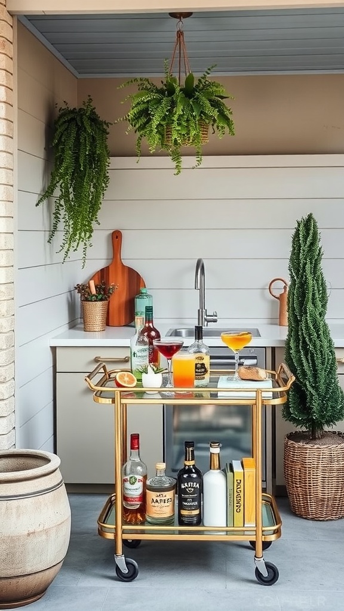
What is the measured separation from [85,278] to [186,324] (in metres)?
0.69

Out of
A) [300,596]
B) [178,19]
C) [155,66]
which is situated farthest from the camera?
[155,66]

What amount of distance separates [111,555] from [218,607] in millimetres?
644

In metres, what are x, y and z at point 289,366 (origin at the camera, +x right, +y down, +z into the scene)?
(0.58, 0.30, 3.71)

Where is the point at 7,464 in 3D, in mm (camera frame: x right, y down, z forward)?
(-650, 629, 2986)

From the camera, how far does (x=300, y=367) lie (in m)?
3.66

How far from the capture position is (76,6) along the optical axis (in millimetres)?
3168

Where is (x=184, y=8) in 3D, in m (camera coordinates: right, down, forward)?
(0.05, -1.23, 3.13)

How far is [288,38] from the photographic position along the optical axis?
3865 millimetres

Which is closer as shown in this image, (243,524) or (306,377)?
(243,524)

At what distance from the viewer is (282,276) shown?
4578 mm

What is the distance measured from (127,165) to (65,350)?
4.15 ft

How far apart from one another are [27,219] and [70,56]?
1178 millimetres

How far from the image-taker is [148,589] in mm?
2893

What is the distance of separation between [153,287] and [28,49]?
162 centimetres

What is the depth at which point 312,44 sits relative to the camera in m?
3.97

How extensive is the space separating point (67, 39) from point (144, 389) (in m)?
2.02

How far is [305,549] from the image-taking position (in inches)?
130

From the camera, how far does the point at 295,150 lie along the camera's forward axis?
4.58 m

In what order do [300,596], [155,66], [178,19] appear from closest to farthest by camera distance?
[300,596] < [178,19] < [155,66]

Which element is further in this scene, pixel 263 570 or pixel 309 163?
pixel 309 163

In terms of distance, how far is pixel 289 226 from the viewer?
14.9ft

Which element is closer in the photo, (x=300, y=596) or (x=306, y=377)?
(x=300, y=596)
